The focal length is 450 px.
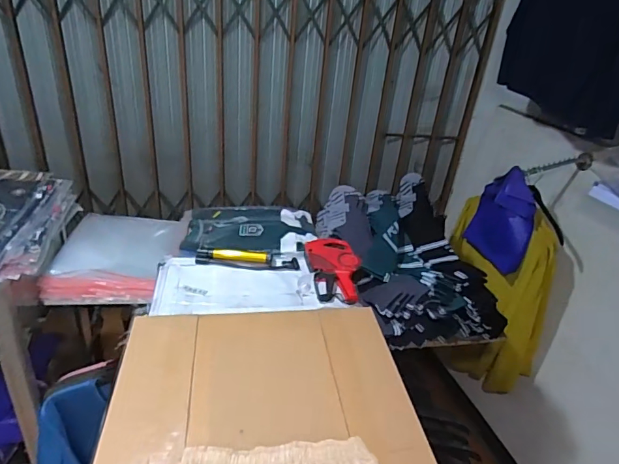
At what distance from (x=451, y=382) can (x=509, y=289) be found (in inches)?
26.86

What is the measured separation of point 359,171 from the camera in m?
2.22

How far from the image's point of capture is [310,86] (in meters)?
2.05

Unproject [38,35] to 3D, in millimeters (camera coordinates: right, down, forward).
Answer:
(-1095, -795, 1844)

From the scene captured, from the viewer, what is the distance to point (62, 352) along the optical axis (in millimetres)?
1352

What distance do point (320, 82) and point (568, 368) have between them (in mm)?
1541

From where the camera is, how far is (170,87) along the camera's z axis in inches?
77.70

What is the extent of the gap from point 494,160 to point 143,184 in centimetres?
162.6

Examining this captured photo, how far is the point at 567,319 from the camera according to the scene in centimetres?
155.9

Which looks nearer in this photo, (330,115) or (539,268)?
(539,268)

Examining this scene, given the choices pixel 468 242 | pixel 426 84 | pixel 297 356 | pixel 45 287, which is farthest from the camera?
pixel 426 84

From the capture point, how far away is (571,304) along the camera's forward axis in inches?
60.75

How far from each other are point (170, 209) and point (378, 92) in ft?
3.77

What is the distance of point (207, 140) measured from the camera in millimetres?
2099

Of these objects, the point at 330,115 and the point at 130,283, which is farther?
the point at 330,115

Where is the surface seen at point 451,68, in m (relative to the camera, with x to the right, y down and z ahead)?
(0.666, -0.767, 2.057)

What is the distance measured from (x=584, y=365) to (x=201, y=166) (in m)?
1.77

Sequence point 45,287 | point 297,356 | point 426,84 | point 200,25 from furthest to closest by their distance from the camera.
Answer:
point 426,84
point 200,25
point 45,287
point 297,356

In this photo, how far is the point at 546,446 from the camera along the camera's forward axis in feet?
5.26

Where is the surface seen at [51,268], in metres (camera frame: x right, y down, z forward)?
(-0.643, 0.092, 1.137)

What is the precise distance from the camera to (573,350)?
1.54 metres

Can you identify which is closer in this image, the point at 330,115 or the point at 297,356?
the point at 297,356

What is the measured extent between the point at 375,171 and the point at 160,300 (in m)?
1.49
